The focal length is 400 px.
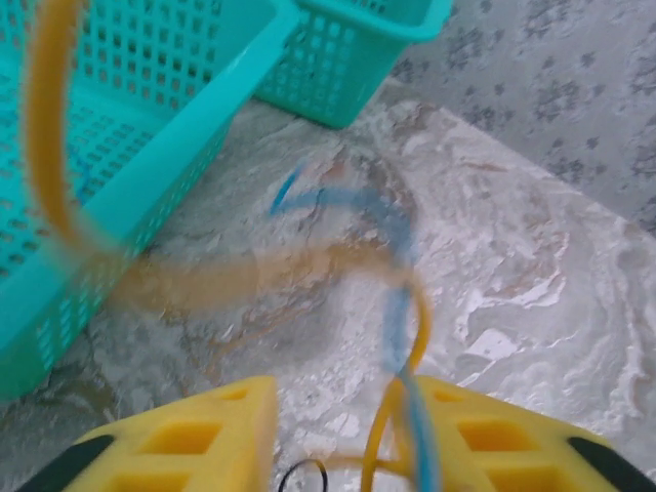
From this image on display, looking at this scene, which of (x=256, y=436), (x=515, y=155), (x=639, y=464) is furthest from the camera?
(x=515, y=155)

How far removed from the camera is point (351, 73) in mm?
284

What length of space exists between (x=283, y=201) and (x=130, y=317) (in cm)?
12.1

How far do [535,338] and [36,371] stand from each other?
27.1 cm

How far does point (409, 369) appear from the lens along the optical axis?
22.3cm

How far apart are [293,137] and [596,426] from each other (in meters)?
0.282

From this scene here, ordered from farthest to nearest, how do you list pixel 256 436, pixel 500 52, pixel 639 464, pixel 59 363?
1. pixel 500 52
2. pixel 639 464
3. pixel 59 363
4. pixel 256 436

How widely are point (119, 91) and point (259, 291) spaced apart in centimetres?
17.9

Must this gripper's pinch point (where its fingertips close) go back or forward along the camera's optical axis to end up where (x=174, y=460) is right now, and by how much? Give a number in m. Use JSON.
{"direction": "back", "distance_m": 0.035}

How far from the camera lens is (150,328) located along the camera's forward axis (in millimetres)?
201

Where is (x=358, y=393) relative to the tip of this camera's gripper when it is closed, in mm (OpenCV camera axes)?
(12, 41, 116)

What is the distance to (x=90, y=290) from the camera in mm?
166

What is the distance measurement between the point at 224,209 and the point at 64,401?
0.440 ft

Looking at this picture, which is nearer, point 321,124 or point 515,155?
point 321,124

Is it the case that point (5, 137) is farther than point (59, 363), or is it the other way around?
point (5, 137)

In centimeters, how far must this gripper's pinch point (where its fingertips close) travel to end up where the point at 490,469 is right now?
4.2

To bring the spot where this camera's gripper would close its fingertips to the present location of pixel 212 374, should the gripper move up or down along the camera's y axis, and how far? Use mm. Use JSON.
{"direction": "down", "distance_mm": 27}

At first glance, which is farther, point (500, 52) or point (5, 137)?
point (500, 52)

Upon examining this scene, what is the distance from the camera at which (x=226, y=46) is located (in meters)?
0.248

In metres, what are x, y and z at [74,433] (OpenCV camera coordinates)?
(-0.108, 0.078, 0.166)

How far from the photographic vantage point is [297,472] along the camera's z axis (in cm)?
17.9

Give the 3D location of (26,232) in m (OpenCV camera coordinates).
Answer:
(-0.162, -0.008, 0.210)

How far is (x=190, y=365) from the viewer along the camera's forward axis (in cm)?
19.5

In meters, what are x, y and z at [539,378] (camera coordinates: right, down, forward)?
(0.126, 0.081, 0.243)

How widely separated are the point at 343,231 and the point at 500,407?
207mm

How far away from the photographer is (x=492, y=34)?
16.81 inches

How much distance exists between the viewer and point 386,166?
0.330m
